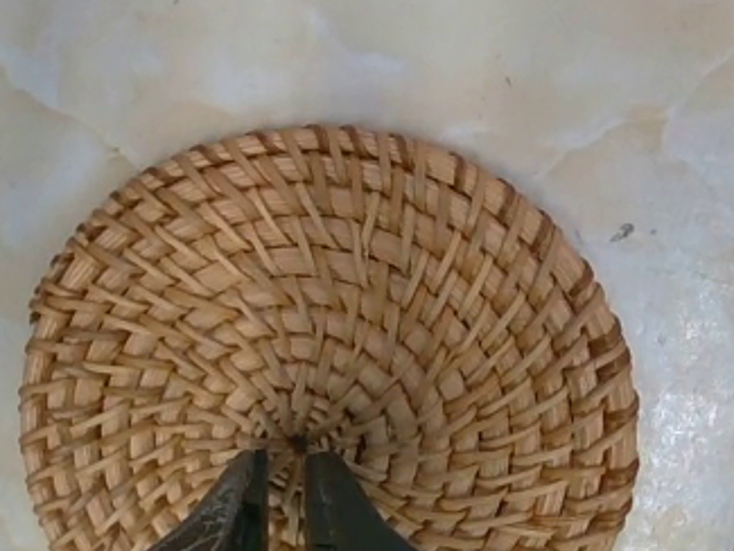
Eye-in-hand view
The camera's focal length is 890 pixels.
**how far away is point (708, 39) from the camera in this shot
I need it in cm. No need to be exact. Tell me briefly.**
Somewhere near 14 centimeters.

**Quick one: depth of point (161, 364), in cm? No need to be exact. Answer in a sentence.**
I'd say 15 centimeters.

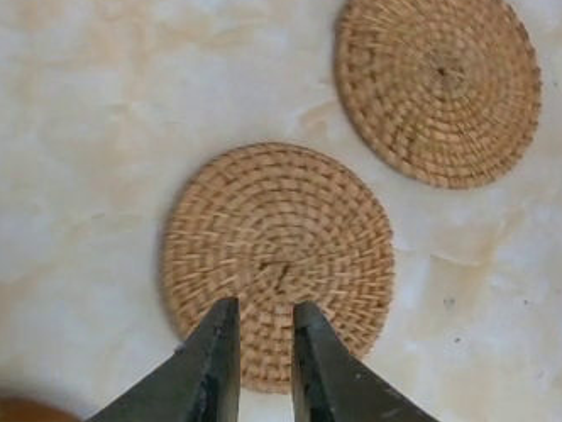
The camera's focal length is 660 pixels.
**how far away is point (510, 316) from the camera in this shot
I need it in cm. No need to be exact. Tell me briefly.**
Somewhere near 30 centimeters.

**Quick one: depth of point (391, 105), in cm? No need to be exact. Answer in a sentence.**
I'd say 29 centimeters.

